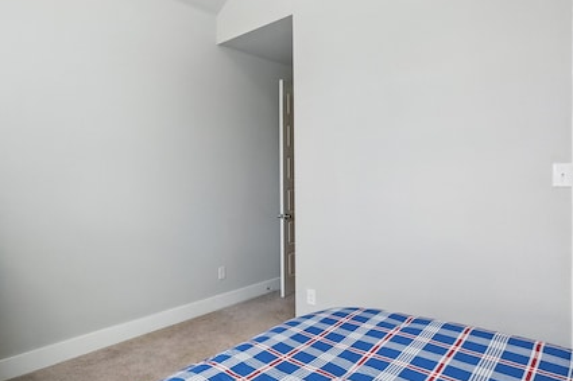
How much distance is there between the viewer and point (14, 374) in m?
2.39

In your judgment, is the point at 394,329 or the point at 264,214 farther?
the point at 264,214

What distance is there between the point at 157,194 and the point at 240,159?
3.25ft

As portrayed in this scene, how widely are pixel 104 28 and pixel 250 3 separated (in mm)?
1189

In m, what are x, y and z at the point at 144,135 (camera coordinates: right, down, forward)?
(-1.11, -0.43, 3.11)

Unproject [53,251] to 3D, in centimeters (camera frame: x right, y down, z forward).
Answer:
(-155, 40, 259)

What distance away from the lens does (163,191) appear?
128 inches

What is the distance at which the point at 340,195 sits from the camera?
285 centimetres

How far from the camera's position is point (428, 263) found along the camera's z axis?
2.48m

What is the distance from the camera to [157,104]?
3.18 metres

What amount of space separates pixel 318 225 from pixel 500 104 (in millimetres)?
1315

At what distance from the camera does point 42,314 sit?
2.55 metres

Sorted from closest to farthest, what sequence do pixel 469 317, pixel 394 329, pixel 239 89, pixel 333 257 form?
pixel 394 329
pixel 469 317
pixel 333 257
pixel 239 89

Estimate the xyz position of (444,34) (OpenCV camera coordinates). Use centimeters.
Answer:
(85, -86, 240)

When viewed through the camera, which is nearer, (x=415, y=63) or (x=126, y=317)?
(x=415, y=63)

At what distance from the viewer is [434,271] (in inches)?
96.6

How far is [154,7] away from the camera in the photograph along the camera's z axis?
3.15 meters

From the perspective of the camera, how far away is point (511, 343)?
58.7 inches

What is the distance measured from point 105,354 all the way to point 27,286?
2.36 ft

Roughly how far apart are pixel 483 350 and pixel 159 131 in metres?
2.62

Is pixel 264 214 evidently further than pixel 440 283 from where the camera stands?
Yes

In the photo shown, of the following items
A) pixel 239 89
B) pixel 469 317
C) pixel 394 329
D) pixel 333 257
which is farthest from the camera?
pixel 239 89

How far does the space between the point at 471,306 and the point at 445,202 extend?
22.2 inches
